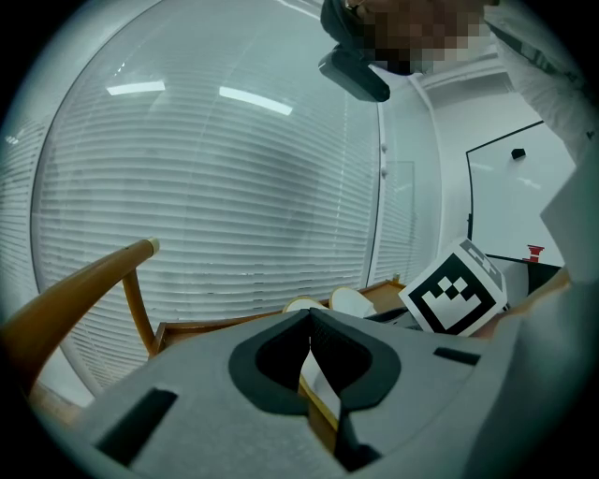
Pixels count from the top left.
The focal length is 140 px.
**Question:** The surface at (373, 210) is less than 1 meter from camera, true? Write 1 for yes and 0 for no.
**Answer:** 1

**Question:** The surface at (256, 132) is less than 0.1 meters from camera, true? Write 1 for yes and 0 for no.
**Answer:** 0

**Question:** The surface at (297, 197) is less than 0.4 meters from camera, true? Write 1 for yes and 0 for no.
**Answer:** 1

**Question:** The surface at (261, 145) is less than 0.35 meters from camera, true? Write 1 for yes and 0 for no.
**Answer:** 1

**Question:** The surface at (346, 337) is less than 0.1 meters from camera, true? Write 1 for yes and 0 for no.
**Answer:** 1

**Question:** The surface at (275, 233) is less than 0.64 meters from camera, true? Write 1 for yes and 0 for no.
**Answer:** 1

